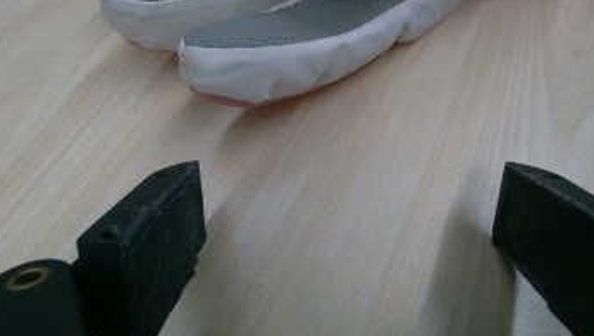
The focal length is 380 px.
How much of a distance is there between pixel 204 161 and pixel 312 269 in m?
0.047

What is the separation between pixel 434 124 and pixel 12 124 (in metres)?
0.137

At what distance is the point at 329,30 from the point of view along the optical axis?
107mm

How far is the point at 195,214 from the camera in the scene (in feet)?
0.285

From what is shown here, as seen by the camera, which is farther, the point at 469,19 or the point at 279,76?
the point at 469,19

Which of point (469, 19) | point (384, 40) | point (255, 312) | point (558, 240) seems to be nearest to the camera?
point (558, 240)

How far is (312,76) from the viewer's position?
108 mm

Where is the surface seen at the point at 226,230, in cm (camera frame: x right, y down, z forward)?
(-2.0, 1.7, 10.6)

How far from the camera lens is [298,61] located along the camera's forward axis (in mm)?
102

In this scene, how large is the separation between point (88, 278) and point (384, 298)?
0.068 meters

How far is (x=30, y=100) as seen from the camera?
13.0 centimetres

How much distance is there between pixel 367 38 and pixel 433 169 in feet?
0.147

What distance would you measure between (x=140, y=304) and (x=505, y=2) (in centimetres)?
16.2

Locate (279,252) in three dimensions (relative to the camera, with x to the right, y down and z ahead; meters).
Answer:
(-0.005, 0.023, 0.103)

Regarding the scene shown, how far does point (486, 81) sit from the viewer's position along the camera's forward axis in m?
0.126

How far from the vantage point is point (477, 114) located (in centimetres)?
12.0

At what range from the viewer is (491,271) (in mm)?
98

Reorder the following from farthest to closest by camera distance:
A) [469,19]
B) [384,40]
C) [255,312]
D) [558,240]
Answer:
[469,19] > [384,40] > [255,312] > [558,240]

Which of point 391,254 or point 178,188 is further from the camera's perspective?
point 391,254

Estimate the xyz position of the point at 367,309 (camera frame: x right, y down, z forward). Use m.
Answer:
(0.018, 0.036, 0.095)

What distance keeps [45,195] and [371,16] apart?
111 millimetres

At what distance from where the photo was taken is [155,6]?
0.103 m

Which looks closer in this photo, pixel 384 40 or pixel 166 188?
pixel 166 188
